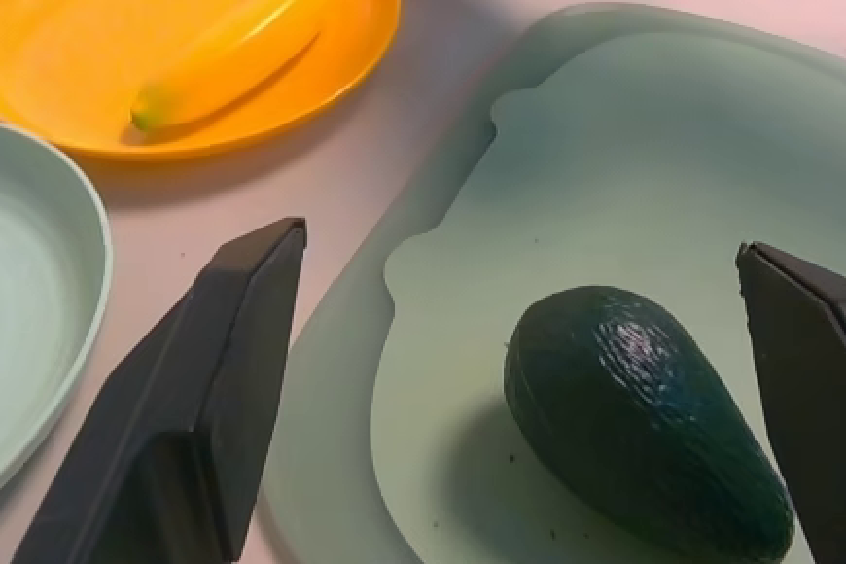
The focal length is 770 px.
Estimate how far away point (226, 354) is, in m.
0.088
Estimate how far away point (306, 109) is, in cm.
30.3
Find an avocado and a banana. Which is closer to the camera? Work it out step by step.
Avocado: at (617, 397), depth ≈ 17.8 cm
Banana: at (271, 28), depth ≈ 32.9 cm
Comparison: 17.8 < 32.9
Closer to the camera: avocado
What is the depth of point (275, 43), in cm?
33.1
